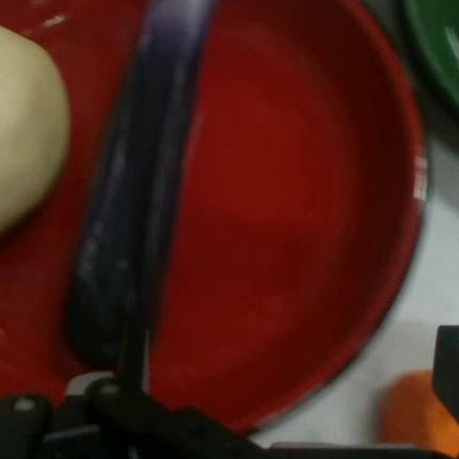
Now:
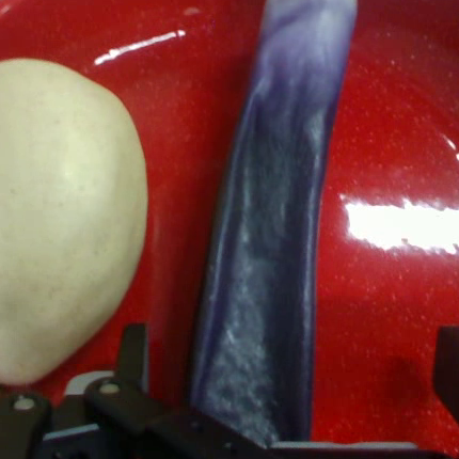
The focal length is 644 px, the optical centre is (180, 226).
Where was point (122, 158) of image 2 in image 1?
[38, 92]
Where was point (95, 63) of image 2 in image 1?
[32, 26]
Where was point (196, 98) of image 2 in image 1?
[108, 52]
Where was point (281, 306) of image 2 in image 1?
[138, 190]
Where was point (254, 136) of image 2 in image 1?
[131, 79]
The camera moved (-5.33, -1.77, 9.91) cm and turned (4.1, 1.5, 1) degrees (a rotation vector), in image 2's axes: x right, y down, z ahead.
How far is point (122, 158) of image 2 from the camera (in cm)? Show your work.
In image 1: (38, 92)
Lens distortion: small
With the camera's turn undone = (38, 92) rotated by (-4.1, -1.5, -1) degrees = (20, 141)
Disparity in x = 20 - 122 = -102 px
Pixels from centre = 20 - 180 = -160 px
Depth = (focal length * move right - pixels from centre * move ahead) / disparity = (644 * (-5.33) - (-160) * 9.91) / (-102) = (-3432.52 - (-1585.6)) / (-102) = -1846.92 / (-102) = 18.1 cm
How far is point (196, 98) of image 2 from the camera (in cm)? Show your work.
In image 1: (108, 52)
Lens distortion: small
With the camera's turn undone = (108, 52) rotated by (-4.1, -1.5, -1) degrees = (90, 102)
Disparity in x = 90 - 196 = -106 px
Pixels from centre = 90 - 180 = -90 px
Depth = (focal length * move right - pixels from centre * move ahead) / disparity = (644 * (-5.33) - (-90) * 9.91) / (-106) = (-3432.52 - (-891.9)) / (-106) = -2540.62 / (-106) = 24.0 cm
